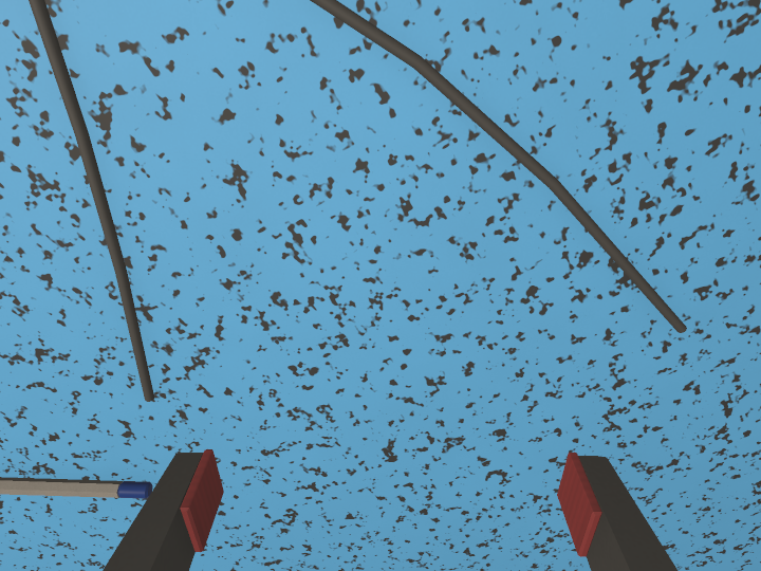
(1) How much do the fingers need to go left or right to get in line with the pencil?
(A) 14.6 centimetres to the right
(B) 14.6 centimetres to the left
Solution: B
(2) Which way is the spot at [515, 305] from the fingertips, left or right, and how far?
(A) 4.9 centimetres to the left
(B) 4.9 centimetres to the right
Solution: B
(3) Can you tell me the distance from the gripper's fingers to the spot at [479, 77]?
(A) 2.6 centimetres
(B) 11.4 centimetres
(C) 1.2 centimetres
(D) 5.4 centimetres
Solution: B
